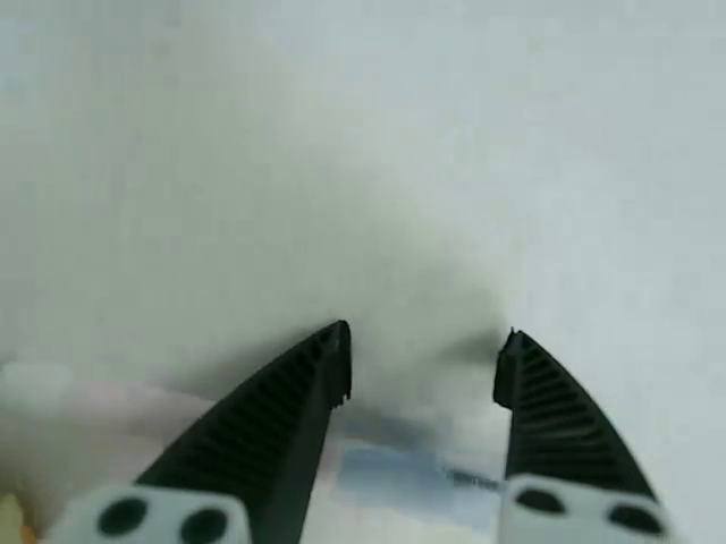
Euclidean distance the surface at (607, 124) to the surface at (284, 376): 0.119 m
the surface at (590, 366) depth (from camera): 0.158 m
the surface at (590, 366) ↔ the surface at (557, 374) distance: 0.050 m
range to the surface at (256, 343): 0.146 m
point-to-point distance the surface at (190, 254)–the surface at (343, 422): 0.066 m
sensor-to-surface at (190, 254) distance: 0.142 m
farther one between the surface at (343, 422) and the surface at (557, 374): The surface at (343, 422)
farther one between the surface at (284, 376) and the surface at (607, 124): The surface at (607, 124)
